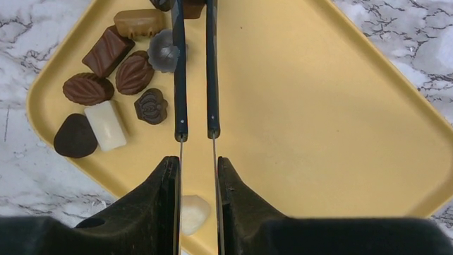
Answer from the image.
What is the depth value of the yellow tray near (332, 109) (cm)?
That's 24.0 centimetres.
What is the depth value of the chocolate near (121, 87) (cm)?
That's 22.6 centimetres.
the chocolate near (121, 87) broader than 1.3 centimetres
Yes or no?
Yes
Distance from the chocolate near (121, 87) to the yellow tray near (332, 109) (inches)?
6.4 inches or so.
